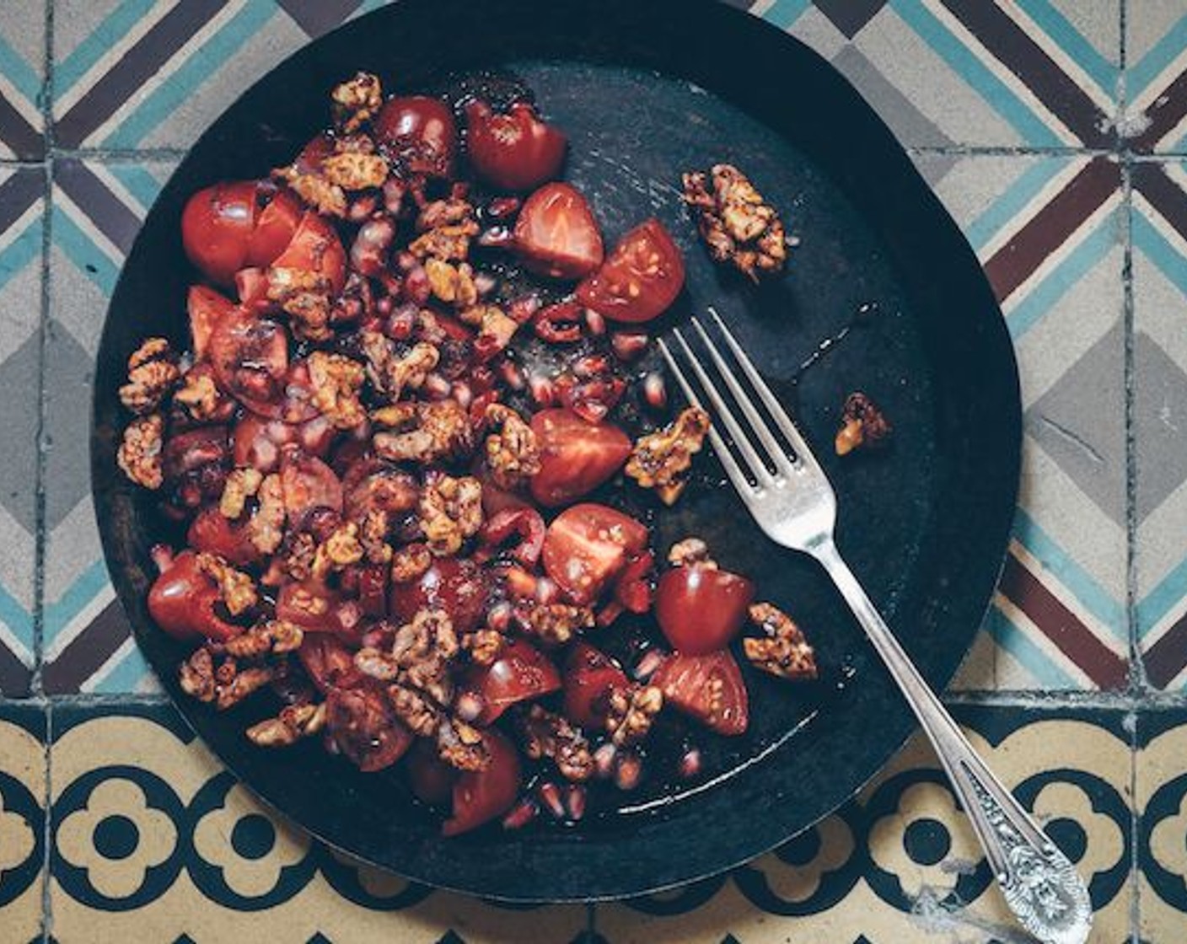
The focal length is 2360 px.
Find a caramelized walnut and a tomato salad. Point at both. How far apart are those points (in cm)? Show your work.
Caramelized walnut: at (736, 221), depth ≈ 63.2 cm
Tomato salad: at (433, 465), depth ≈ 62.6 cm
Offset in the image plane ≈ 10.4 cm
Depth offset = 63.2 − 62.6 = 0.6 cm
Distance = √(offset in the image plane² + depth offset²) = √(10.4² + 0.6²) = 10.4 cm
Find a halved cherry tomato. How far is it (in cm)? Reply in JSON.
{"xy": [238, 227], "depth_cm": 62.5}
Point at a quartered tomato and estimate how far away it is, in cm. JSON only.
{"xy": [636, 276], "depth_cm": 63.0}
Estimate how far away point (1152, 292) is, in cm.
67.5
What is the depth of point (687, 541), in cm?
63.9
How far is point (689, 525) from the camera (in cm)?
64.3
